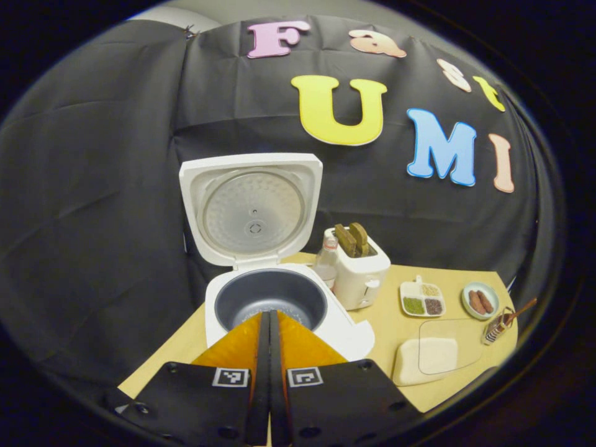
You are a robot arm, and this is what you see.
> Depth of the open rice cooker seen at x=268, y=292 from the viewer?
Options: 44.2 cm | 21.1 cm
44.2 cm
> Depth of the spot at pixel x=280, y=377 from the viewer?
Options: 4.2 cm | 6.2 cm | 2.8 cm | 1.9 cm
6.2 cm
> Depth of the spot at pixel x=302, y=82 from the viewer?
Options: 36.7 cm | 86.8 cm | 56.4 cm
56.4 cm
